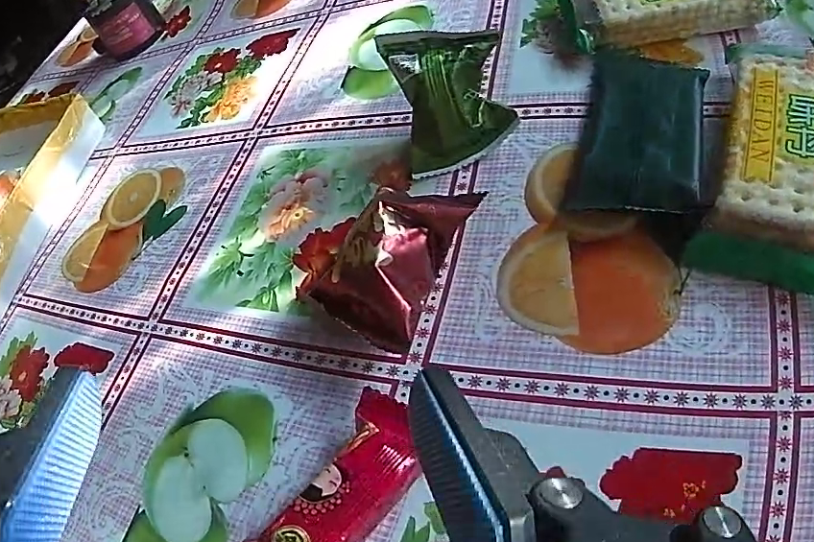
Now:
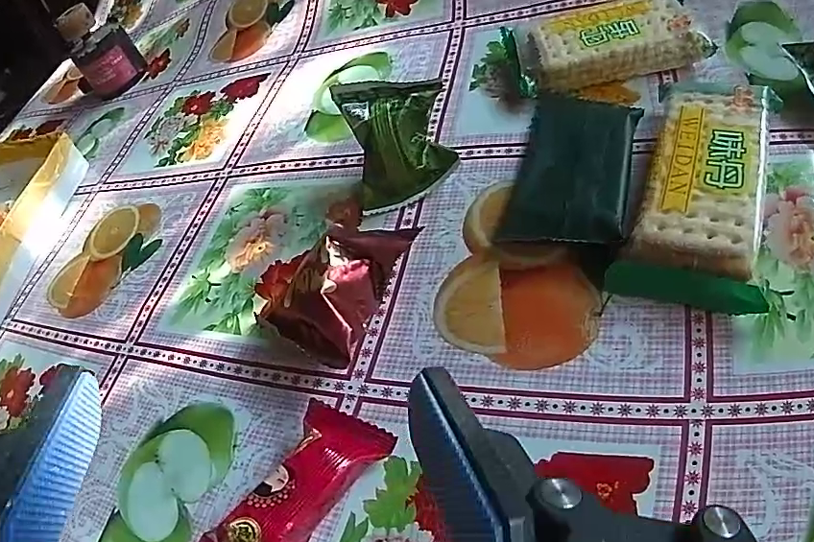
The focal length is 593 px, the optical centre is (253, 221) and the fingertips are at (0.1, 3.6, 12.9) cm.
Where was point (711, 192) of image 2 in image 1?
[794, 161]
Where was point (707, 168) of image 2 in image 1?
[788, 135]
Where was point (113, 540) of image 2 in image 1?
out of view
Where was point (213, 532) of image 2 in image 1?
[255, 540]
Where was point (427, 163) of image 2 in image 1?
[484, 122]
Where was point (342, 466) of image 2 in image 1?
[402, 466]
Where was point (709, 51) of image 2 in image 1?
[773, 12]
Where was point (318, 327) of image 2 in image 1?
[370, 304]
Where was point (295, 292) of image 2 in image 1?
[344, 264]
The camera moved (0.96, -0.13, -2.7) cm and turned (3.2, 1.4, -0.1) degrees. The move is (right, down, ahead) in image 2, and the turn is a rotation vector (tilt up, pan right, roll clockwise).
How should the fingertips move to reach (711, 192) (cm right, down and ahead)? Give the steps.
Same point in image 1: (794, 161)
Lens distortion: too large to triangulate
Depth by eye ≈ 16.0 cm
Right of the camera ≈ 15.9 cm
Down from the camera ≈ -1.0 cm
Offset = (right, down, depth) − fingertips = (15.9, -1.0, 16.0) − (0.1, 3.6, 12.9) = (15.8, -4.6, 3.1) cm
Would the fingertips close on that exact spot? no
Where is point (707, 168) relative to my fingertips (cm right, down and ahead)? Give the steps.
Same point in image 1: (788, 135)
Lens distortion: too large to triangulate
Depth by eye ≈ 16.6 cm
Right of the camera ≈ 16.3 cm
Down from the camera ≈ -1.9 cm
Offset = (right, down, depth) − fingertips = (16.3, -1.9, 16.6) − (0.1, 3.6, 12.9) = (16.2, -5.5, 3.7) cm
Would the fingertips close on that exact spot? no
